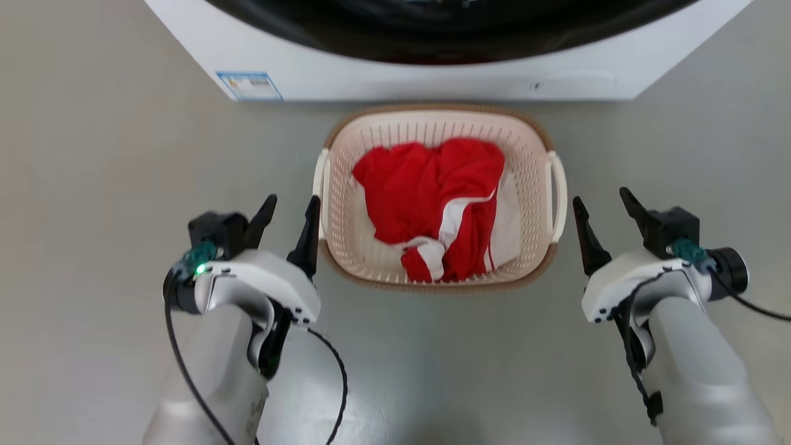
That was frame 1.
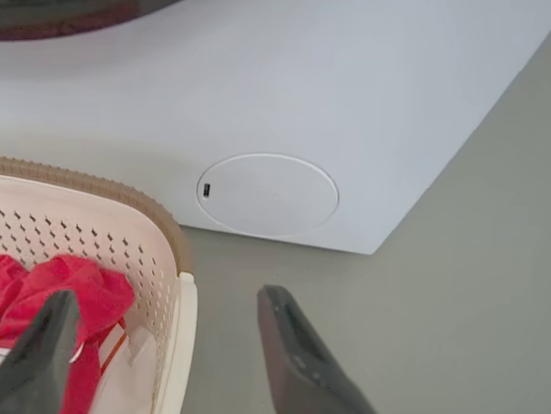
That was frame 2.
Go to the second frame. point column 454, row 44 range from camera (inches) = 11
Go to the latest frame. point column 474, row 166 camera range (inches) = 22
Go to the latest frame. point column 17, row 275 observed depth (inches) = 13
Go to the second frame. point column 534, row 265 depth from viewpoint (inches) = 20
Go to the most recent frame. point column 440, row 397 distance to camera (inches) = 16
